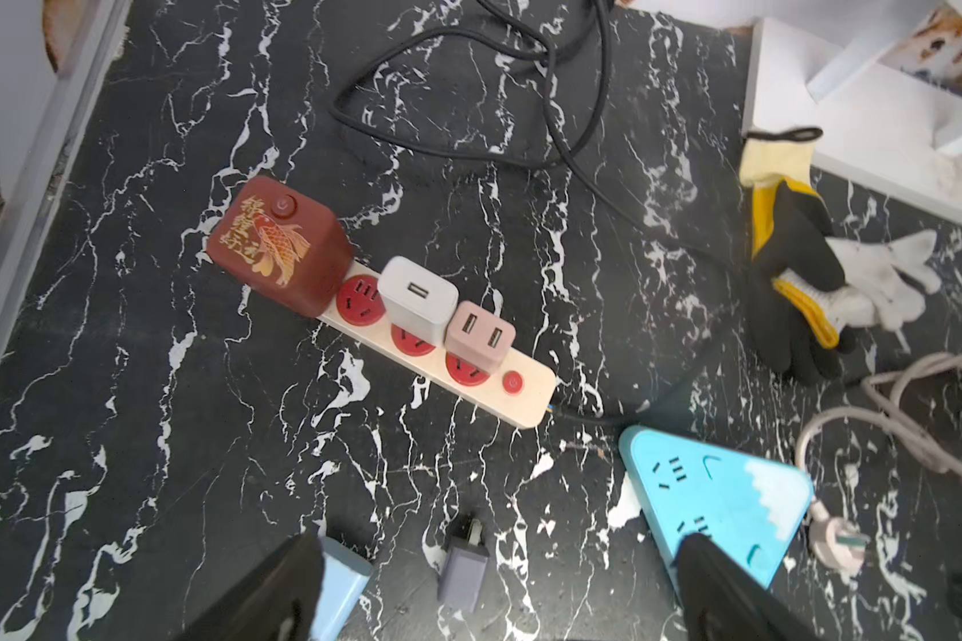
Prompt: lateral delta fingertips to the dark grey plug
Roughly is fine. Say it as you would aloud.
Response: Twenty-four millimetres left

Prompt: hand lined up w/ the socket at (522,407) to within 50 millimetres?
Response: No

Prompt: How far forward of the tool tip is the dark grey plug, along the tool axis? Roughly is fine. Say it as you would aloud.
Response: One hundred two millimetres

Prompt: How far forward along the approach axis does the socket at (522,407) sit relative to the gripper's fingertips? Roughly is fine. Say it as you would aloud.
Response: One hundred sixty-seven millimetres

